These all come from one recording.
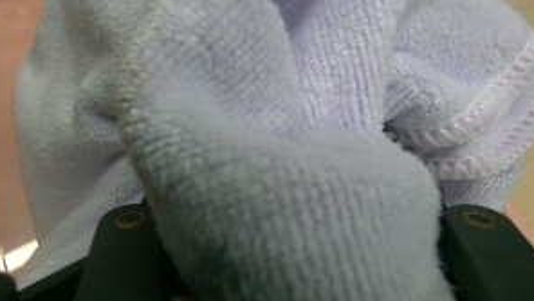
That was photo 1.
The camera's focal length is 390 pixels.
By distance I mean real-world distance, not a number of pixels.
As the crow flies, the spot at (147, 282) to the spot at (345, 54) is 2 inches.
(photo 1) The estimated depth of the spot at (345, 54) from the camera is 3 inches.
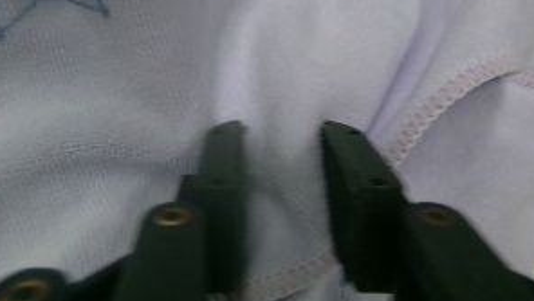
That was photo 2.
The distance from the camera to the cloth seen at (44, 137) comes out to 4 inches.
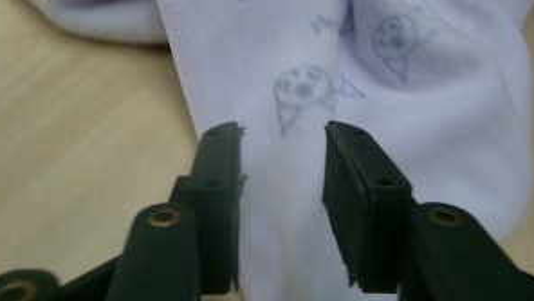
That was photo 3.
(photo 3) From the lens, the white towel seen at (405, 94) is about 7 inches away.
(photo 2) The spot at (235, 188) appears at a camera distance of 3 inches.
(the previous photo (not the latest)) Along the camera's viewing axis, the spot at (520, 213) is 5 inches out.
